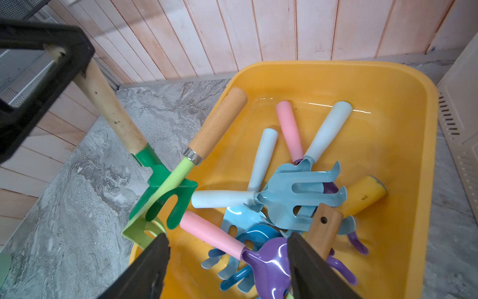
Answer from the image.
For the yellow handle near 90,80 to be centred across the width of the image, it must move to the right.
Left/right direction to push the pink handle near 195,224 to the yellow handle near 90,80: left.
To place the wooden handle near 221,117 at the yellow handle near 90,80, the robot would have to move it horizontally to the left in the image.
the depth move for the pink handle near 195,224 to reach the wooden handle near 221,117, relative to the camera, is closer
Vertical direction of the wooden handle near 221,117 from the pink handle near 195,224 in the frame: up
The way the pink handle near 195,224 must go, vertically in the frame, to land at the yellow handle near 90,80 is up.
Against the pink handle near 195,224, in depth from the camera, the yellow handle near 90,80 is closer.
